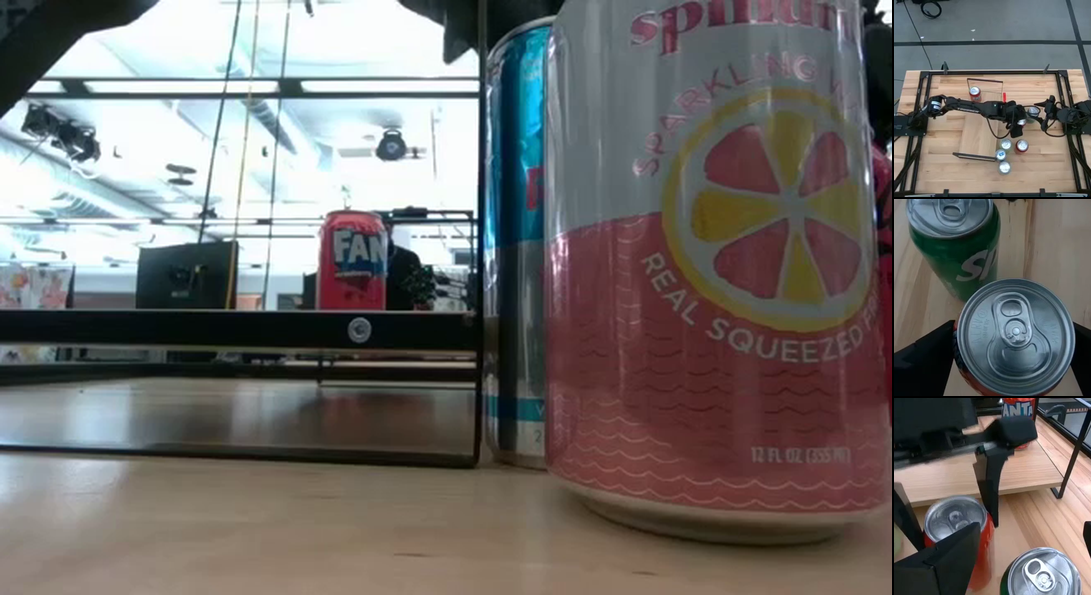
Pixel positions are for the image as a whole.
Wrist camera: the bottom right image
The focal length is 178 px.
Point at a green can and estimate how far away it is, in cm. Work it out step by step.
Location: (1041, 572)
Opposite edges: (1005, 571), (1078, 571)
Size in pixels = 1078 - 1005 = 73 px
True size ~ 5.5 cm
Depth = focal length * true size / size in pixels = 178 * 5.5 / 73 = 13.4 cm
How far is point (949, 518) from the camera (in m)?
0.151
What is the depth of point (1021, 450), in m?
0.409
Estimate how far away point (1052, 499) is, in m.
0.365
